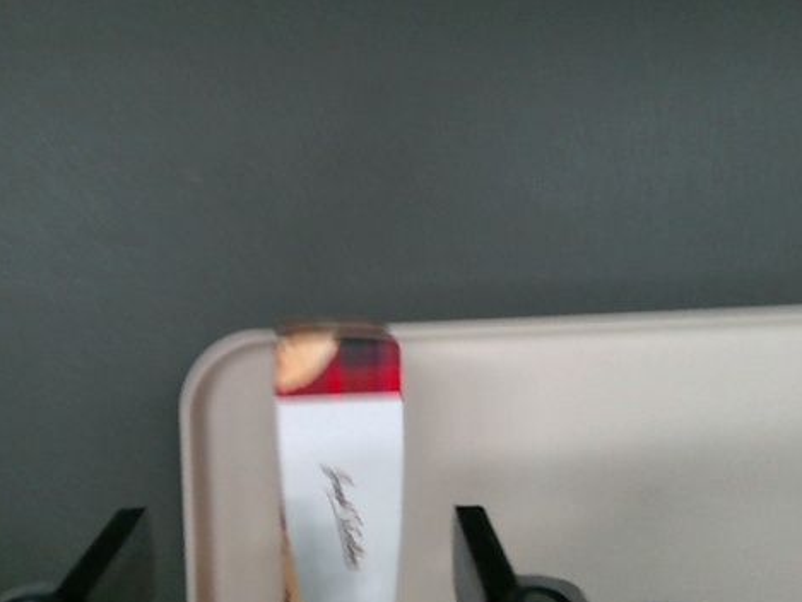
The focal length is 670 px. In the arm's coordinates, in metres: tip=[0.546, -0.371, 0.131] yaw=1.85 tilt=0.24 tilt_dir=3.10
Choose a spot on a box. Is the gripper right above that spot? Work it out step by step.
Box: at (337, 531)
Going straight down, the gripper lands at: (295, 501)
Gap right in the picture ≈ 0.011 m
Gap up in the picture ≈ -0.008 m
Picture right, in the arm's axes = (cos(yaw), sin(yaw)) = (cos(1.85), sin(1.85)) = (-0.276, 0.961)
Picture up, in the arm's axes = (-sin(yaw), cos(yaw)) = (-0.961, -0.276)
Move = gap right × picture right + gap up × picture up = 0.011 × (-0.276, 0.961) + (-0.008) × (-0.961, -0.276) = (0.005, 0.013) m
Goal = tip + move = (0.546, -0.371) + (0.005, 0.013) = (0.551, -0.358) m
Length of the move = √(0.005² + 0.013²) = 0.014 m
Lined up (within 0.02 m)? 0.014 < 0.02, so yes
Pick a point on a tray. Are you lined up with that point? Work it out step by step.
Tray: at (648, 507)
Going straight down, the gripper lands at: (295, 501)
Gap right in the picture ≈ 0.158 m
Gap up in the picture ≈ -0.030 m
Picture right, in the arm's axes = (cos(yaw), sin(yaw)) = (cos(1.85), sin(1.85)) = (-0.276, 0.961)
Picture up, in the arm's axes = (-sin(yaw), cos(yaw)) = (-0.961, -0.276)
Move = gap right × picture right + gap up × picture up = 0.158 × (-0.276, 0.961) + (-0.030) × (-0.961, -0.276) = (-0.015, 0.160) m
Goal = tip + move = (0.546, -0.371) + (-0.015, 0.160) = (0.531, -0.211) m
Length of the move = √((-0.015)² + 0.160²) = 0.161 m
Lined up (within 0.02 m)? 0.161 ≥ 0.02, so no
